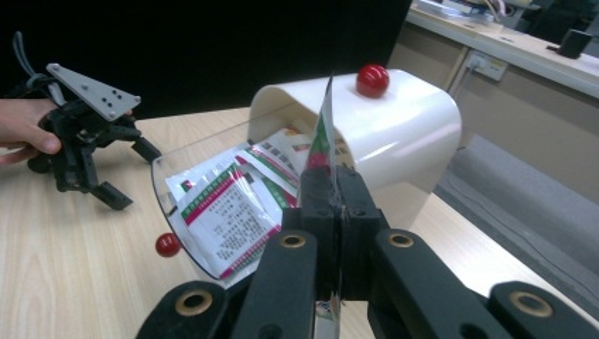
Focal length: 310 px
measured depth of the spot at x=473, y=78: 1.47 meters
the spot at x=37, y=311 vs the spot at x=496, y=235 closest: the spot at x=37, y=311
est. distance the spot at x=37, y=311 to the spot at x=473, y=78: 1.71 meters
